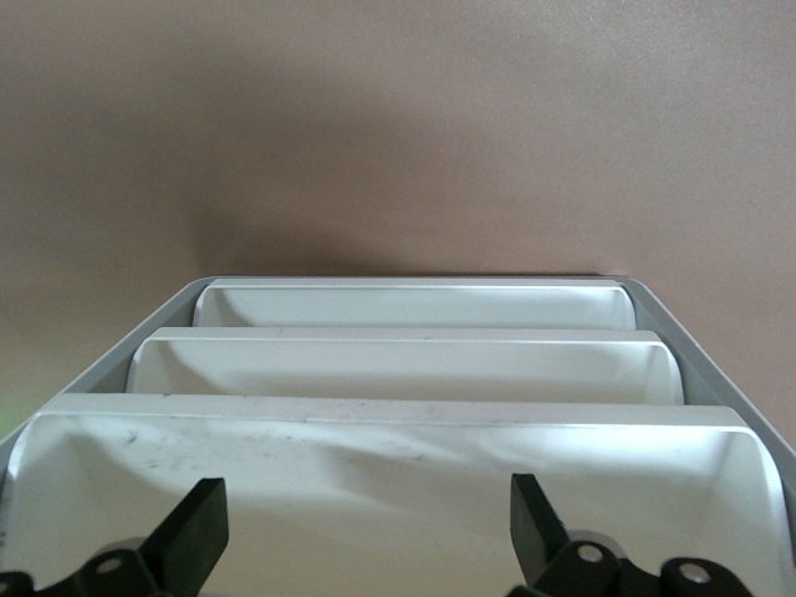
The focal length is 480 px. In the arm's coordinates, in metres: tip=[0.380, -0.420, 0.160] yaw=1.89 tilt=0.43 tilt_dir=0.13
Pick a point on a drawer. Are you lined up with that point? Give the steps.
Drawer: at (399, 478)
Spot straight below the gripper: (375, 463)
Error right in the image ≈ 0.009 m
Error up in the image ≈ -0.006 m
Image right, in the arm's axes = (cos(yaw), sin(yaw)) = (cos(1.89), sin(1.89)) = (-0.314, 0.949)
Image up, in the arm's axes = (-sin(yaw), cos(yaw)) = (-0.949, -0.314)
Move = error right × image right + error up × image up = 0.009 × (-0.314, 0.949) + (-0.006) × (-0.949, -0.314) = (0.003, 0.010) m
New position = tip + move = (0.380, -0.420) + (0.003, 0.010) = (0.383, -0.410) m
Distance to move = √(0.003² + 0.010²) = 0.010 m
Lined up (within 0.02 m)? 0.010 < 0.02, so yes
